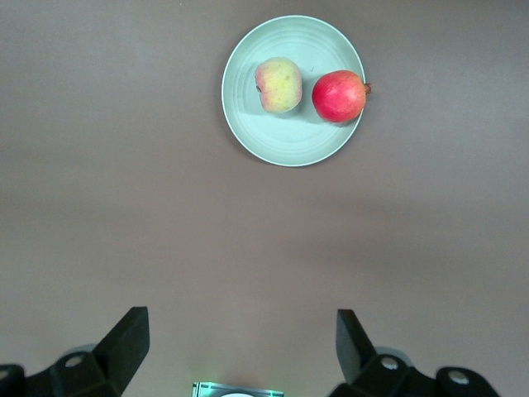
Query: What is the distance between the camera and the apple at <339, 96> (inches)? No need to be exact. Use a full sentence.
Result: The camera is separated from the apple at <339, 96> by 18 in.
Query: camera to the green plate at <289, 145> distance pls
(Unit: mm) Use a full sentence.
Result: The green plate at <289, 145> appears at a camera distance of 536 mm.
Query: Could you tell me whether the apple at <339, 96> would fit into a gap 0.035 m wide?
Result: Nope.
